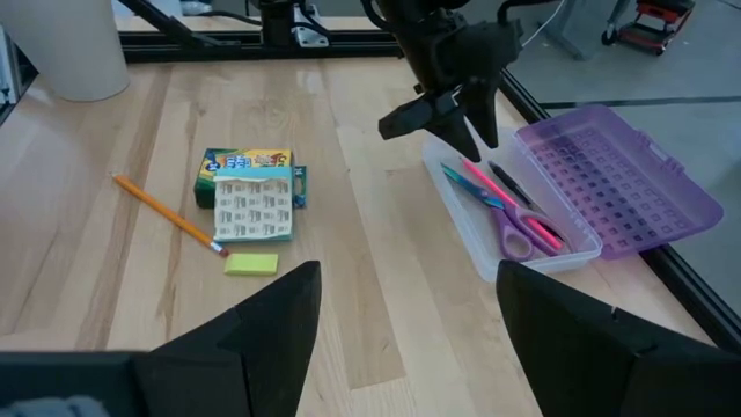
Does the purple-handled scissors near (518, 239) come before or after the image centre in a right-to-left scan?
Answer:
before
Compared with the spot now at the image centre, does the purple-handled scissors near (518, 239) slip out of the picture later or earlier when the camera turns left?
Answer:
earlier
